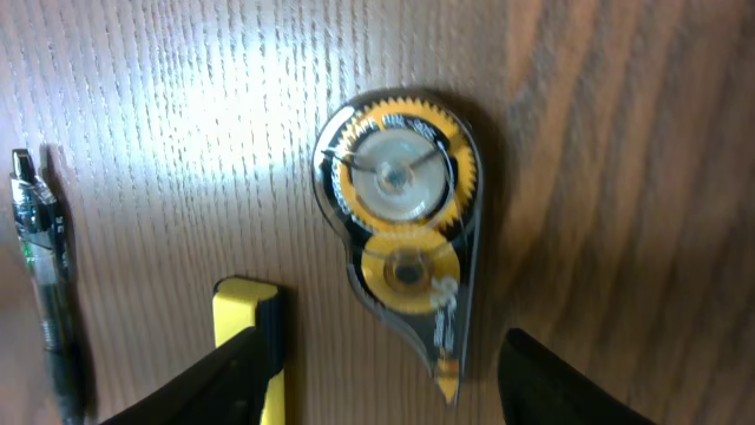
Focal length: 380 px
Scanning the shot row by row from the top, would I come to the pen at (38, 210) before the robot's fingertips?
Yes.

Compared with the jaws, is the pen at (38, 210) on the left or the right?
To bring the tool in line with the pen at (38, 210), nudge it left.

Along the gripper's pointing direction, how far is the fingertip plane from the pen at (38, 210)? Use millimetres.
Moving straight along its axis, the tool tip reaches the level of the pen at (38, 210) after 63 mm.

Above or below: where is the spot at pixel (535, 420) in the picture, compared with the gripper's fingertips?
In the picture, the spot at pixel (535, 420) is below the gripper's fingertips.

